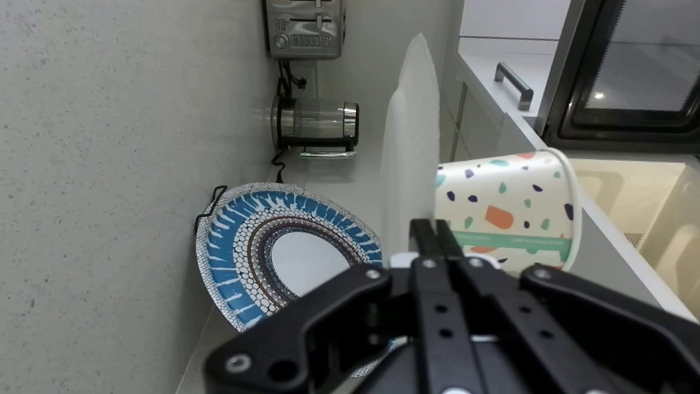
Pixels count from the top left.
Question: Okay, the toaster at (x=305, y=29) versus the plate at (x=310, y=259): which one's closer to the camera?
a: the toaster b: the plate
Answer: b: the plate

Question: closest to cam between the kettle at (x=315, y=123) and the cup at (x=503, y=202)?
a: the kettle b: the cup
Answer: b: the cup

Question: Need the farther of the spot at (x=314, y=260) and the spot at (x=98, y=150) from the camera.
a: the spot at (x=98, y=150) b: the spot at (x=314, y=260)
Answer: b: the spot at (x=314, y=260)

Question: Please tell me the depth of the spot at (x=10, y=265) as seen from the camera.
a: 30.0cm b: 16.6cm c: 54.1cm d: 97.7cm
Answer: a: 30.0cm

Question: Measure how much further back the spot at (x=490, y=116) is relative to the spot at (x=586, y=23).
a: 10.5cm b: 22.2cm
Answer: b: 22.2cm

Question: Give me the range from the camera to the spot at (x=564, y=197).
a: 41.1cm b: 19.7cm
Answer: b: 19.7cm

